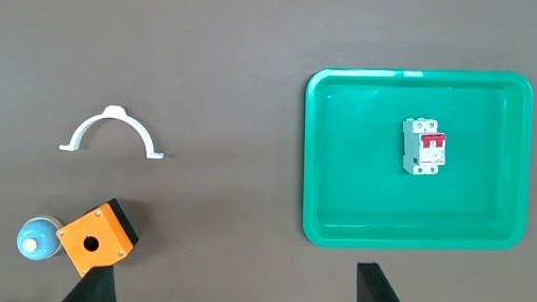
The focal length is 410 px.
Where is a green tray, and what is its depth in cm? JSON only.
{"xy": [363, 202], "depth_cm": 63.2}
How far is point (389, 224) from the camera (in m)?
0.631
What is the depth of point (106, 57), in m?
0.616
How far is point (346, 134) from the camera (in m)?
0.626
